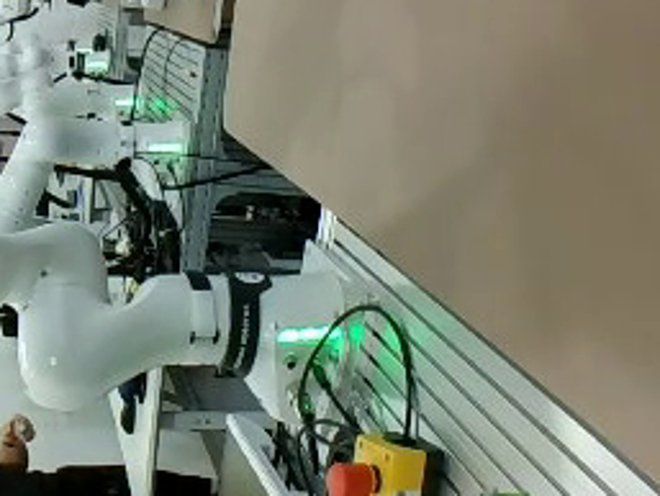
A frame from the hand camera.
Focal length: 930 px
Please give distance of point (x=278, y=214) from point (x=322, y=309). Give it in cm. around 146.9 cm
Estimate the camera's range to point (x=358, y=199). Give it in cm. around 78.2 cm
How much more depth does point (x=255, y=8) have than point (x=502, y=137) in cm? around 55.4 cm
How far from the camera would you say point (x=573, y=242) is in cm? around 49.1 cm
which one is more distant point (x=599, y=404) or point (x=278, y=214) point (x=278, y=214)
